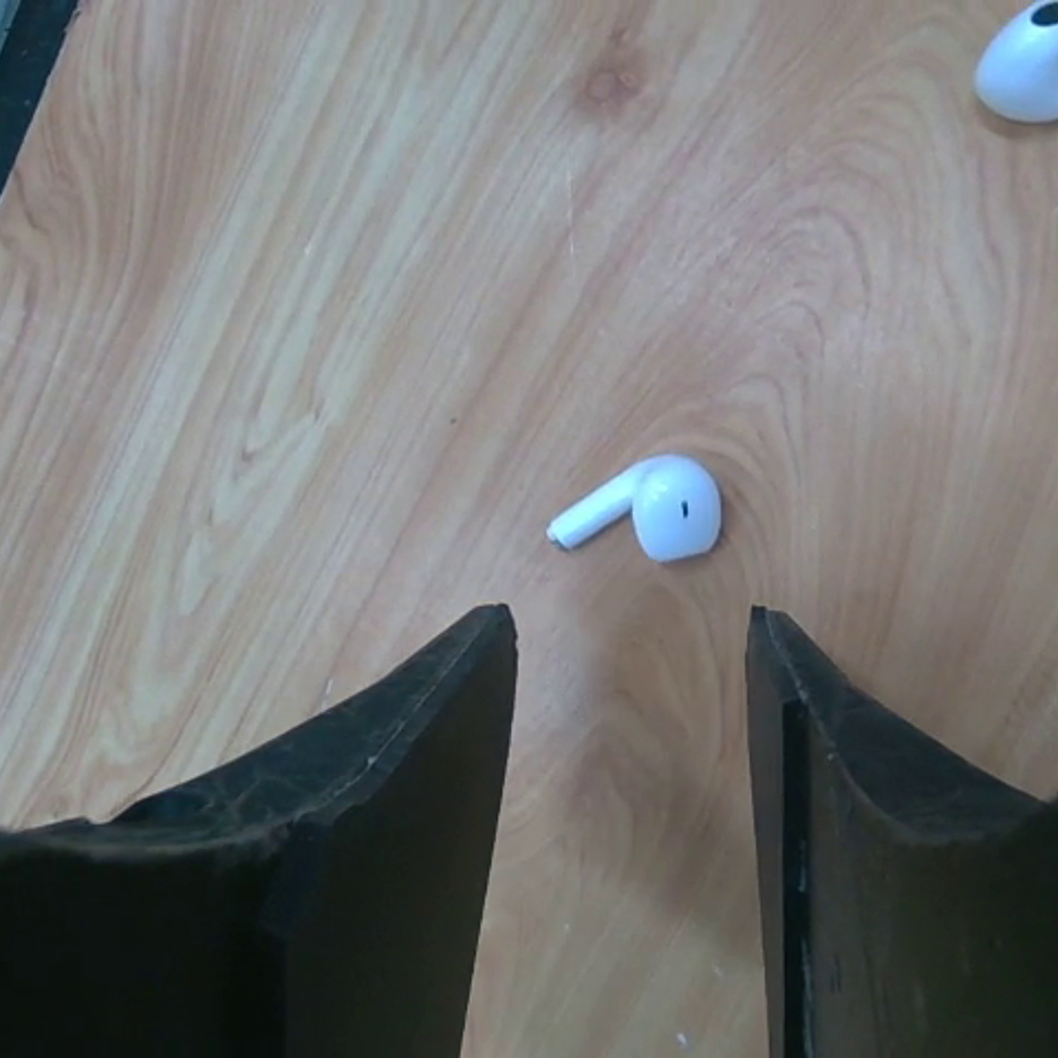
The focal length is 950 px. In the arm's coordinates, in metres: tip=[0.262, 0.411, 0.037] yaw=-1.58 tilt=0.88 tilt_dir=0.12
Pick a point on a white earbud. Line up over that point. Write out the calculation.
White earbud: at (662, 490)
Where the gripper would land: (644, 622)
Offset right in the image ≈ 0.005 m
Offset up in the image ≈ 0.023 m
Image right, in the arm's axes = (cos(yaw), sin(yaw)) = (cos(-1.58), sin(-1.58)) = (-0.009, -1.000)
Image up, in the arm's axes = (-sin(yaw), cos(yaw)) = (1.000, -0.009)
Move = offset right · image right + offset up · image up = 0.005 · (-0.009, -1.000) + 0.023 · (1.000, -0.009) = (0.023, -0.005) m
New position = tip + move = (0.262, 0.411) + (0.023, -0.005) = (0.285, 0.406) m
Distance to move = √(0.023² + (-0.005)²) = 0.024 m
Lined up before the move (within 0.02 m)? 0.024 ≥ 0.02, so no
